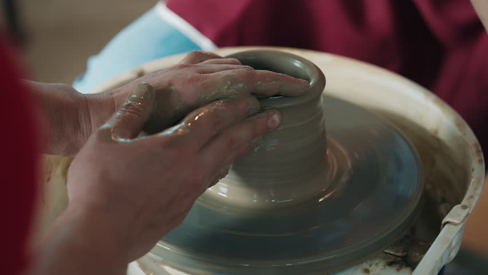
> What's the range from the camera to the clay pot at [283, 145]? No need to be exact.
From where the picture was taken, the clay pot at [283, 145] is about 72 centimetres away.
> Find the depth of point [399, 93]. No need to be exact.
Point [399, 93] lies at roughly 90 centimetres from the camera.
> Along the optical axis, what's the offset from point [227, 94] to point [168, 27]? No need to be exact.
The depth of point [168, 27] exceeds that of point [227, 94] by 40 centimetres.
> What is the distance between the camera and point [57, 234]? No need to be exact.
The camera depth at point [57, 234] is 55 centimetres.
